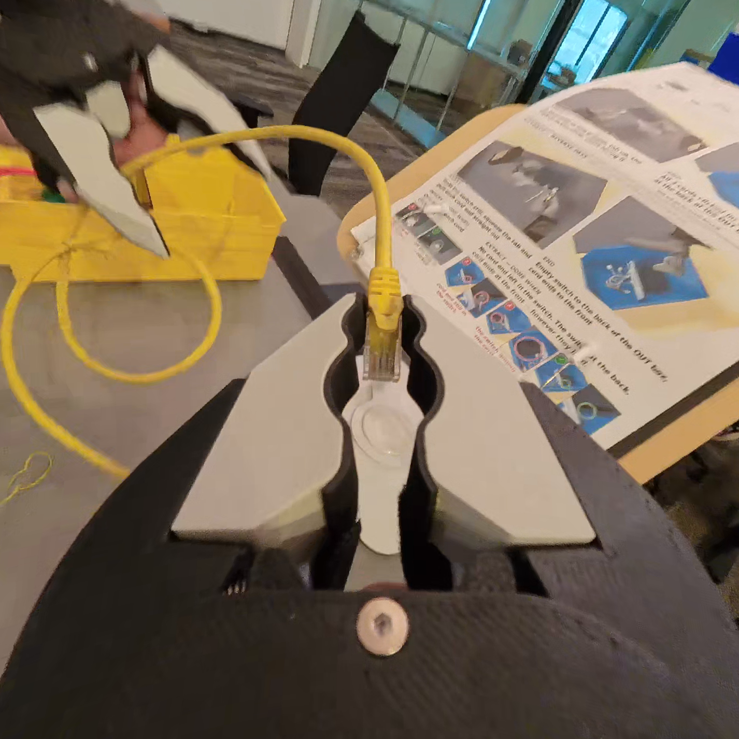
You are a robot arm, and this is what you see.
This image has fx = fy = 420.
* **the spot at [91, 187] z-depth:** 23 centimetres
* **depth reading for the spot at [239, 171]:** 62 centimetres
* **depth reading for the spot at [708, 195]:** 30 centimetres
